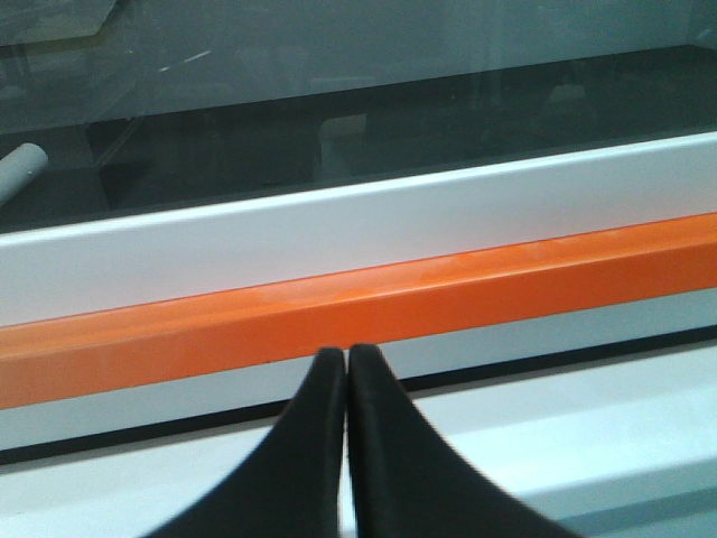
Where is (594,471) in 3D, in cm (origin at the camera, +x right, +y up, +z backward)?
(10.1, -9.1, -22.5)

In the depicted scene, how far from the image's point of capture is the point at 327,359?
0.364ft

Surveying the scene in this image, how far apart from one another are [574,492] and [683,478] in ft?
0.155

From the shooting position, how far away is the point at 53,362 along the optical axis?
8.46 inches

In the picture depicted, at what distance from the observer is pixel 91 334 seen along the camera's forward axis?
0.218m

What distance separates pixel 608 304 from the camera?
0.238 m

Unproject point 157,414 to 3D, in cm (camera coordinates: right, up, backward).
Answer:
(-8.4, -7.6, -25.1)

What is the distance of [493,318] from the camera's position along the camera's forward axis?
23.0 centimetres

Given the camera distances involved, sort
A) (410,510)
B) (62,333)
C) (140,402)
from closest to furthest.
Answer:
(410,510)
(62,333)
(140,402)

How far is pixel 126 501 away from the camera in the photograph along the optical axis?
0.232 meters

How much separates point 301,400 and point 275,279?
0.146 meters

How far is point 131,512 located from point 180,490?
2.0cm

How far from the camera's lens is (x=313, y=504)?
0.064 meters

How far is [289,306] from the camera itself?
22.0cm

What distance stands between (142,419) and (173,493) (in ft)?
0.121

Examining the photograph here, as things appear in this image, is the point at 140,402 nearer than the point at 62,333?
No

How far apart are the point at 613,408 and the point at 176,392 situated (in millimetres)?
195

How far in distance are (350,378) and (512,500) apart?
0.043 metres

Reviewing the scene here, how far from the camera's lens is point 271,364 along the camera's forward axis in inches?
9.60

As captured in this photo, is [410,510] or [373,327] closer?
[410,510]

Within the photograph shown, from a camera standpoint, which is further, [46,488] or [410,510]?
[46,488]

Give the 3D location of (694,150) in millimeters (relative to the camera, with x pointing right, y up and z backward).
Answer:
(150, 40, -239)

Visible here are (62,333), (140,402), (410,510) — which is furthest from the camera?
(140,402)
